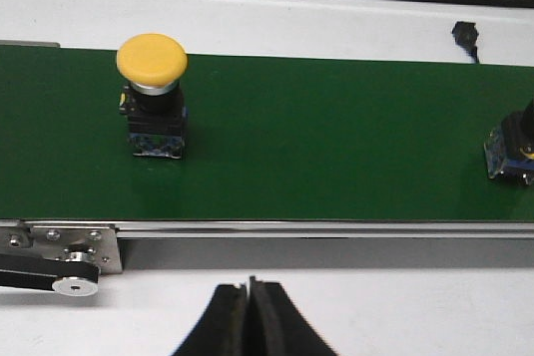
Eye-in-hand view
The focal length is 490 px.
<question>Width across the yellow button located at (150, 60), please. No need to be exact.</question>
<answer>Roughly 4 centimeters.</answer>
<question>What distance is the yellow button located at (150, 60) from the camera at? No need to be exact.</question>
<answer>I'd say 26 centimeters.</answer>
